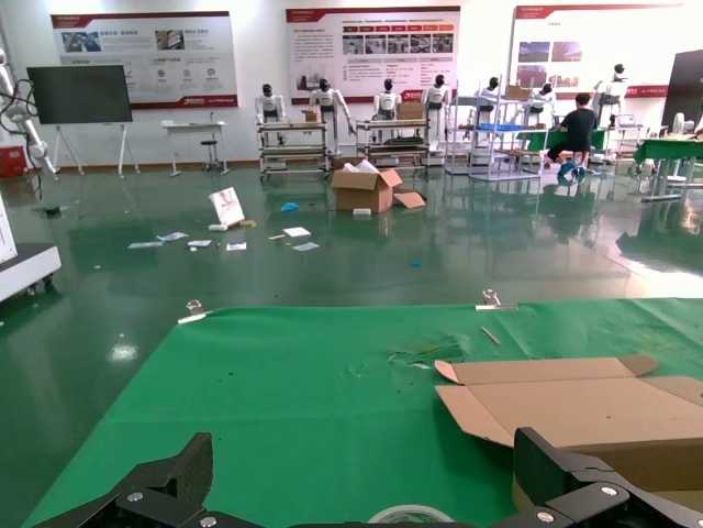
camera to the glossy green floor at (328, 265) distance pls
9.9 feet
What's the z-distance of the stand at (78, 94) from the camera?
17.9 feet
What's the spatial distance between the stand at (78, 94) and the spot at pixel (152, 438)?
20.9 feet
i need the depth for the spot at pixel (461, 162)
19.1 feet
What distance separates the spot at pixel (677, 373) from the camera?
2.0 feet
